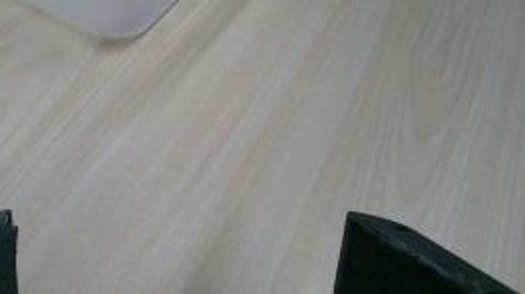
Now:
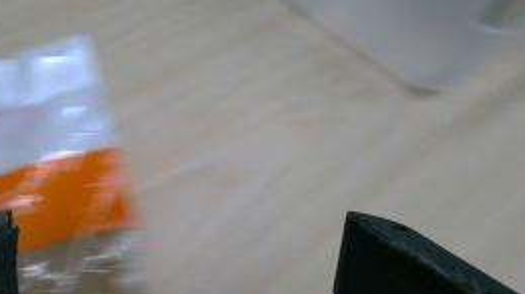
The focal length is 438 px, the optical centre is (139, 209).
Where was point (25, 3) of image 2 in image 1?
out of view
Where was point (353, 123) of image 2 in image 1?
[28, 104]
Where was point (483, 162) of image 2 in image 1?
[191, 114]
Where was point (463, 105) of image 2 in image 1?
[165, 49]
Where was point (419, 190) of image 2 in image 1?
[116, 172]
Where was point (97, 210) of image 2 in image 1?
out of view
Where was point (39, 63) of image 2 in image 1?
out of view
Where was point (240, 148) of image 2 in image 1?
out of view
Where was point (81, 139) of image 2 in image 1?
out of view
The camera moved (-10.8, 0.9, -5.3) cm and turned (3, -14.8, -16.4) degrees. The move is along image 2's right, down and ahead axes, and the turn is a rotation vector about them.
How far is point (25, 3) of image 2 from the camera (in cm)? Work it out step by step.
In image 1: out of view, so can't triangulate
Depth: about 29.8 cm
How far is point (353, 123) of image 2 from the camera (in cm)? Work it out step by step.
In image 1: (28, 104)
Lens distortion: small
Without the rotation = (28, 104) rotated by (-3, 14.8, 16.4) degrees = (172, 120)
Parallax in x = 172 - 353 = -181 px
Pixels from centre = 172 - 139 = 33 px
Depth = (focal length * move right - pixels from centre * move ahead) / parallax = (438 * (-10.8) - 33 * (-5.3)) / (-181) = (-4730.4 - (-174.9)) / (-181) = -4555.5 / (-181) = 25.2 cm
